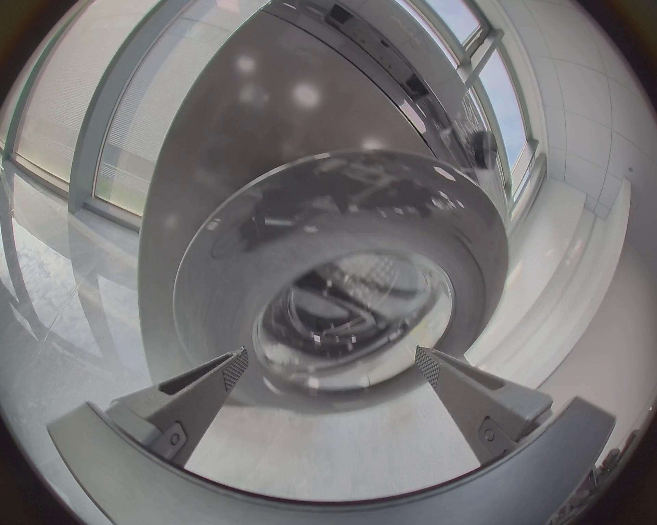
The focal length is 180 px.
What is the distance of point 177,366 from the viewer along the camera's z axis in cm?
23.1

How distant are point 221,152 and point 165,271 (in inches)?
5.32

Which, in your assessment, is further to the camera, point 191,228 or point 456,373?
point 191,228

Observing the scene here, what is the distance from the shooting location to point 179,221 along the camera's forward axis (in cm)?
13.1

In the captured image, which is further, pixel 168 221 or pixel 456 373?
pixel 168 221

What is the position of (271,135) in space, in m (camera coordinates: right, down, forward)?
(-0.046, -0.104, 0.122)

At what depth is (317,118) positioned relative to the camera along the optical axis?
0.123 meters

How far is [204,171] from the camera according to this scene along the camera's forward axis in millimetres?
119

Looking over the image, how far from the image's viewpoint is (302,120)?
0.121 meters

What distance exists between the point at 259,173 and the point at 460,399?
195mm

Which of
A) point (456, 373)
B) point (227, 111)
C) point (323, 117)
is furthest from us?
point (323, 117)

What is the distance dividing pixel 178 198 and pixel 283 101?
120 millimetres

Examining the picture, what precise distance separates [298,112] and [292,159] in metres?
0.041

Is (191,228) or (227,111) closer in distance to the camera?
(227,111)

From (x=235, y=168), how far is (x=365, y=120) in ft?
0.402

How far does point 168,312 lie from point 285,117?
0.829 feet

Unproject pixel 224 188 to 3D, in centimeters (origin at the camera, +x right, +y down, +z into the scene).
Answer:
(-9.0, -6.4, 13.4)

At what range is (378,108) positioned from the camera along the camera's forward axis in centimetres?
12.7

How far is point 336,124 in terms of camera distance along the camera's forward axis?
0.130 m

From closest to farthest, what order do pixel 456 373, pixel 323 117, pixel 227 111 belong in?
pixel 456 373, pixel 227 111, pixel 323 117

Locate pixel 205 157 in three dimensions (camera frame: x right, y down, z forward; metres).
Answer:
(-0.100, -0.086, 0.113)

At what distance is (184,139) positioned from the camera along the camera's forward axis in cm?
9.9

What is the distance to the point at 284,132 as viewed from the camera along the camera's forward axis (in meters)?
0.124
